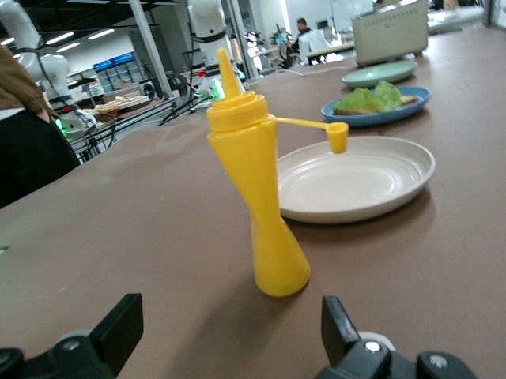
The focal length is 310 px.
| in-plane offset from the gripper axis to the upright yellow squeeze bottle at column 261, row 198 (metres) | right: 0.015; up: 0.050 |
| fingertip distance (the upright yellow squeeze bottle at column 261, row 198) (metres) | 0.066 |
